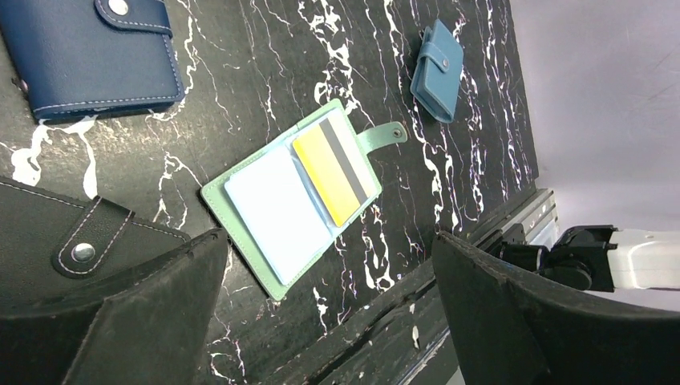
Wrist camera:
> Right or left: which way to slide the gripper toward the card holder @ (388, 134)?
Looks like right.
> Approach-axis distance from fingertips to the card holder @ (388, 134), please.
About 17.6 cm.
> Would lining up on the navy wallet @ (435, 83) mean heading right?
yep
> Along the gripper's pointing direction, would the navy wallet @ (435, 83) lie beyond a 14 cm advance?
yep
